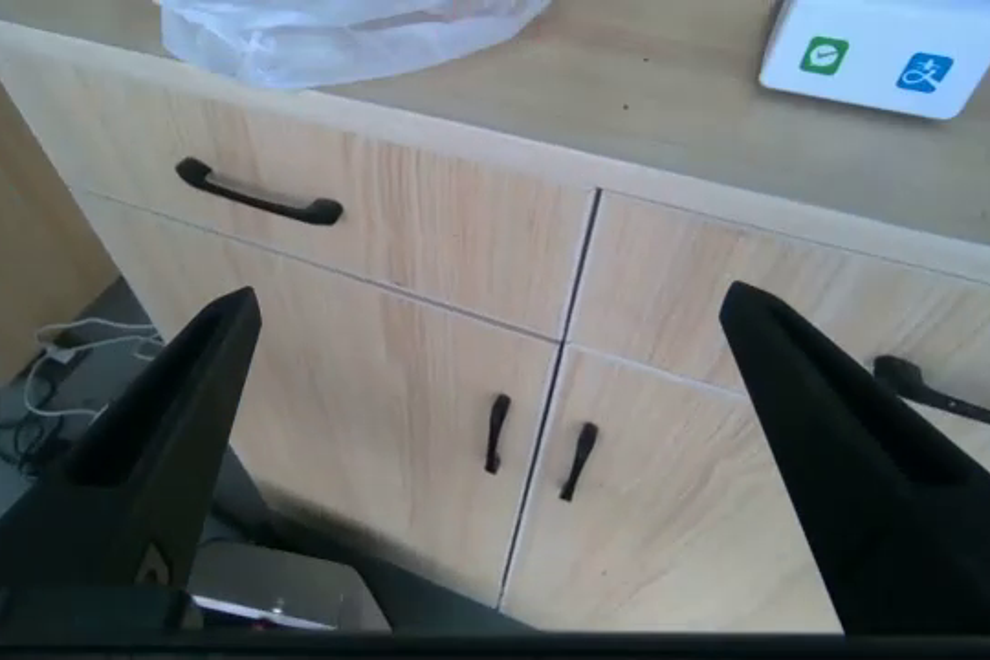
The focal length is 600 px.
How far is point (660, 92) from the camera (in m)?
0.328
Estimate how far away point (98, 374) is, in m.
1.376
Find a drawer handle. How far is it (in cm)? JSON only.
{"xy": [895, 369], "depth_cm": 31.4}
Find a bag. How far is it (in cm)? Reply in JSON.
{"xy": [288, 44], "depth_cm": 31.9}
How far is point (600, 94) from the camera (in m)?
0.327
